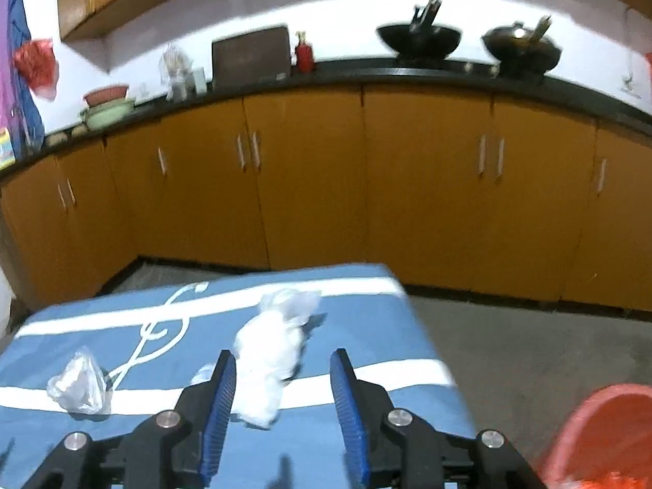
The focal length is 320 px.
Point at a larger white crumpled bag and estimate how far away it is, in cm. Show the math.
Location: (270, 358)
Edges: (234, 340), (299, 363)
Span in the image = √((299 - 234)² + (363 - 340)²) = 69 px
True span ≈ 5.7 cm
Distance from the camera = focal length × true span / span in the image = 320 × 5.7 / 69 = 26.4 cm
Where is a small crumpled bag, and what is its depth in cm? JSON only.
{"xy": [78, 388], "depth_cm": 22.5}
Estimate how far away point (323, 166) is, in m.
0.94
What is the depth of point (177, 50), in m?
1.18
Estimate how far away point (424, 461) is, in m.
0.06
